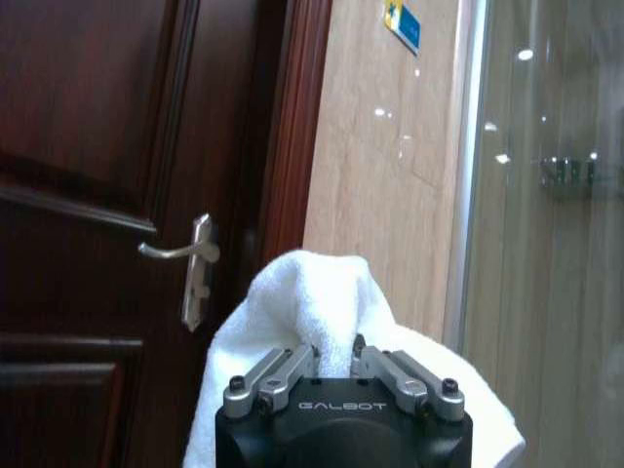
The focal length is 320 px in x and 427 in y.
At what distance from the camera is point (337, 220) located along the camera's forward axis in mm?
589

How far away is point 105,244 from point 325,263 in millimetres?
406

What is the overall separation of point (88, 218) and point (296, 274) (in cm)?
40.2

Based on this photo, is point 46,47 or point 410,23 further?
point 410,23

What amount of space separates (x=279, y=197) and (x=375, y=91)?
298 mm

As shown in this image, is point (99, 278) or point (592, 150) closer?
point (99, 278)

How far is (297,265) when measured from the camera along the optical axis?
0.654ft

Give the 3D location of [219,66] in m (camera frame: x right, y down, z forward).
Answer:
(-0.165, -0.227, 0.556)

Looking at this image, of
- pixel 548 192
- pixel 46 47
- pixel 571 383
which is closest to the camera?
pixel 46 47

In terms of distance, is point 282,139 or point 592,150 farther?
point 592,150

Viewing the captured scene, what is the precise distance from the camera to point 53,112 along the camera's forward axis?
42.7 centimetres

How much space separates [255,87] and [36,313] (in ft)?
1.363

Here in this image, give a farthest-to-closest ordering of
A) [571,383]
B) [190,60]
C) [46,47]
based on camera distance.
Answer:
1. [571,383]
2. [190,60]
3. [46,47]

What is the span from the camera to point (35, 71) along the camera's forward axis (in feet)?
1.367

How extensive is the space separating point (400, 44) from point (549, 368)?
2.009 ft

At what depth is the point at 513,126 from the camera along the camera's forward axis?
80.6 cm

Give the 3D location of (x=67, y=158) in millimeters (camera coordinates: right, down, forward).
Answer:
(-339, -84, 437)

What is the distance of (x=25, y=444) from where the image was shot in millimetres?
417

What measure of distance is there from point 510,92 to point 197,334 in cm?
87.1

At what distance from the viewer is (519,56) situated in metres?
0.823

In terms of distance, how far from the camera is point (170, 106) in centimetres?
51.0

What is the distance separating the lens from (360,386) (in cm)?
13.7

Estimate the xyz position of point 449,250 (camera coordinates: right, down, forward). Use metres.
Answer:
(0.349, 0.021, 0.811)
